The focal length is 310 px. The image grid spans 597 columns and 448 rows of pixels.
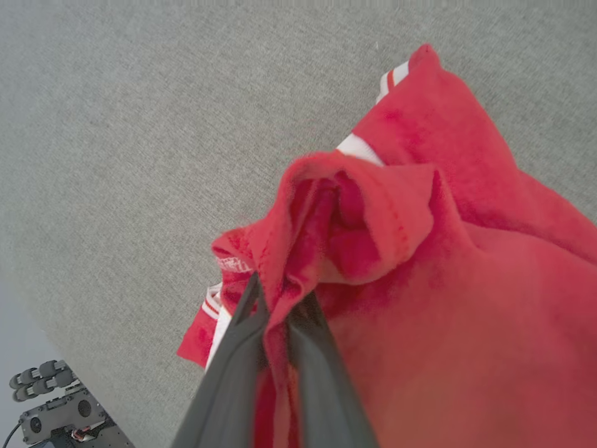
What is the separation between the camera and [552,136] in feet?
0.504

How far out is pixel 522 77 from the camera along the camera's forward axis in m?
0.161

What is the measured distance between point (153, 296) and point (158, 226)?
4.5 cm

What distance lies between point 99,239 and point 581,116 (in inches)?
11.29

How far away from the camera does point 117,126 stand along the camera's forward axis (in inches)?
8.30

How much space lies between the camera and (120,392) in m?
0.190

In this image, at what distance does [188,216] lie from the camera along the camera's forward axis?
0.189 m

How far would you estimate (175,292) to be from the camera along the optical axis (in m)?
0.185

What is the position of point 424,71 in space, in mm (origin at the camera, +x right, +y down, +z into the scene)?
(64, -77, 160)

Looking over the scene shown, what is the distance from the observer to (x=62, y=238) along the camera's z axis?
0.213 metres

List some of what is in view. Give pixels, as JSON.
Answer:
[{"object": "garment", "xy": [501, 281]}]

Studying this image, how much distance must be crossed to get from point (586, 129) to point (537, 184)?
0.039 m

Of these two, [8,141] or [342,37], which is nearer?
[342,37]

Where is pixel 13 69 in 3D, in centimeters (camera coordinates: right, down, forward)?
(-25.6, -14.0, 24.9)

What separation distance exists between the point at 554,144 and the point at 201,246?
7.53 inches

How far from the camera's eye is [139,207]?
19.8cm

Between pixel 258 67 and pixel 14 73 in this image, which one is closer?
pixel 258 67

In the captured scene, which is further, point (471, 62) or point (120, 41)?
point (120, 41)
